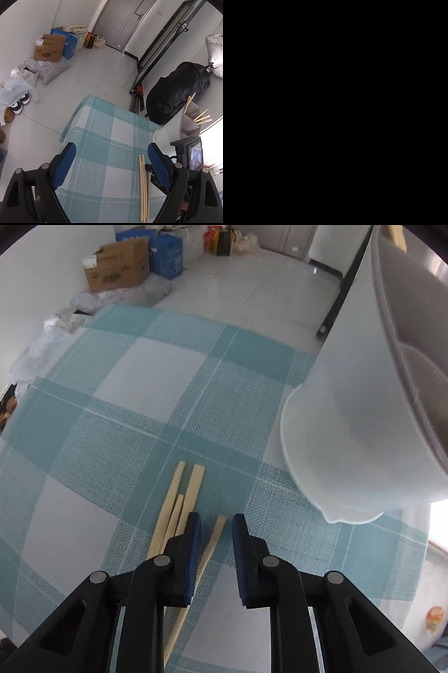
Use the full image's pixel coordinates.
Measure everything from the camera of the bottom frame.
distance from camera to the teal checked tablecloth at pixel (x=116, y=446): 12 cm
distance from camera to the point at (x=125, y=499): 11 cm
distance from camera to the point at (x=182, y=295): 83 cm
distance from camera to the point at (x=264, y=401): 15 cm
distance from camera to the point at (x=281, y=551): 11 cm
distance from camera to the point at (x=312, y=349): 78 cm
